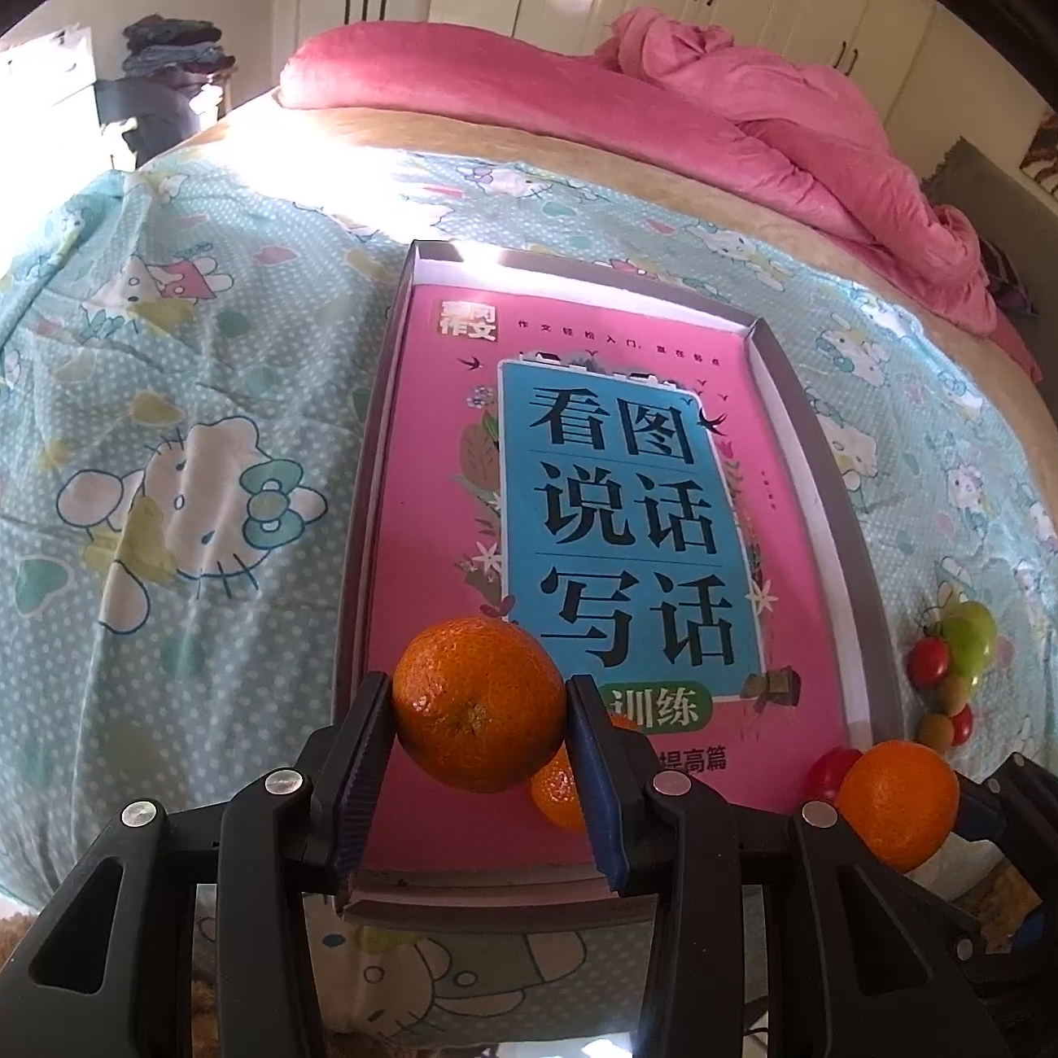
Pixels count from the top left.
### Is it false that the orange mandarin located at (478,704) is closer to the camera than the pink book?
A: yes
B: no
B

### After a vertical flip (top swapped with bottom), which half of the image would the part of the shallow tray located at (832,521) be in, right or left?
A: left
B: right
B

### Which is nearer to bumping into the bottom border of the picture: the pink book or the orange mandarin located at (478,704)?
A: the orange mandarin
B: the pink book
A

